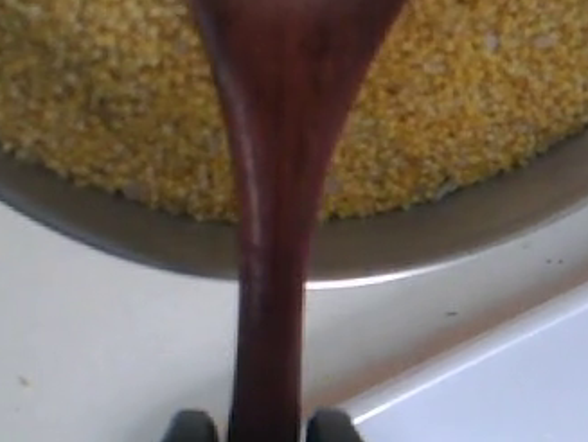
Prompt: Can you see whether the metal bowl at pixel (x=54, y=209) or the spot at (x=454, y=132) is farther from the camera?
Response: spot at (x=454, y=132)

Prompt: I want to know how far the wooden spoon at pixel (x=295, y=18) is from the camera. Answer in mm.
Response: 99

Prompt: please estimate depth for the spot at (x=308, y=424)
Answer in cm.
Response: 11.4

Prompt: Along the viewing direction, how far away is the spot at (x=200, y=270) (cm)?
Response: 11.9

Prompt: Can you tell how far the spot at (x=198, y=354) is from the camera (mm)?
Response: 224

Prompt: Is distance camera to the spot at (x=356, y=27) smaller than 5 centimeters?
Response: No.

